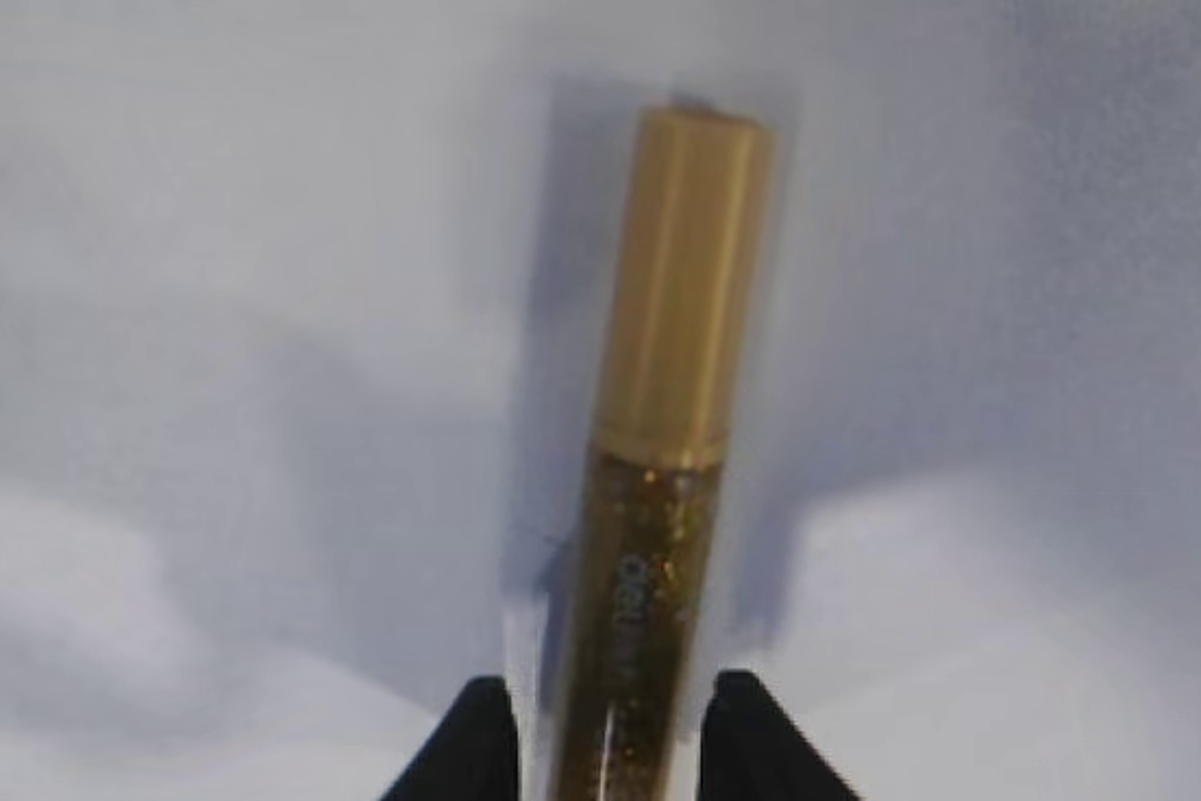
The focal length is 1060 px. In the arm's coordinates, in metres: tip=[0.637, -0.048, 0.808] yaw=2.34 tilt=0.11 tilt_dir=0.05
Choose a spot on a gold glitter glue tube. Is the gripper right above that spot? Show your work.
Gold glitter glue tube: pixel (690, 229)
Where the gripper would land: (601, 706)
Offset right in the picture ~ 0.008 m
Offset up in the picture ~ 0.054 m
Picture right, in the arm's axes = (cos(yaw), sin(yaw)) = (cos(2.34), sin(2.34)) = (-0.696, 0.718)
Picture up, in the arm's axes = (-sin(yaw), cos(yaw)) = (-0.718, -0.696)
Move = offset right * picture right + offset up * picture up = 0.008 * (-0.696, 0.718) + 0.054 * (-0.718, -0.696) = (-0.044, -0.032) m
Target = tip + move = (0.637, -0.048) + (-0.044, -0.032) = (0.593, -0.080) m
Distance to move = sqrt((-0.044)**2 + (-0.032)**2) = 0.054 m
Lined up (within 0.02 m)? 0.054 >= 0.02, so no
